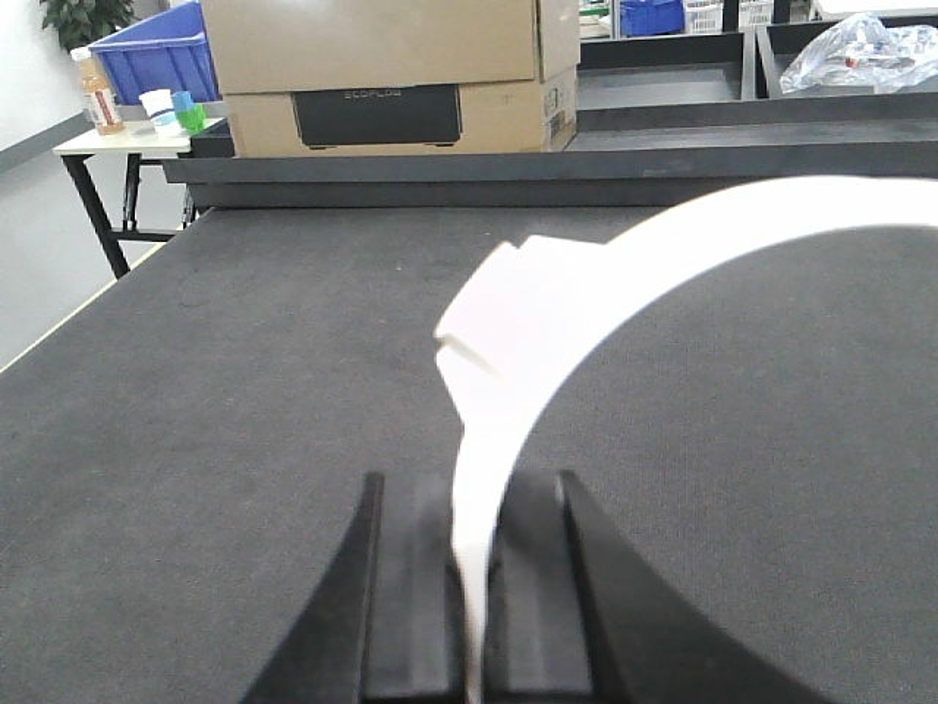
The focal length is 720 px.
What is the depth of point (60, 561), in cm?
54.9
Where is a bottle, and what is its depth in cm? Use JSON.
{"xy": [103, 109], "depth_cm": 168.1}
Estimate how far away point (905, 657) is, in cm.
40.3
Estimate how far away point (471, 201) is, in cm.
98.5
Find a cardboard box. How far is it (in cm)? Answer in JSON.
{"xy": [509, 116], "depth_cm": 93.0}
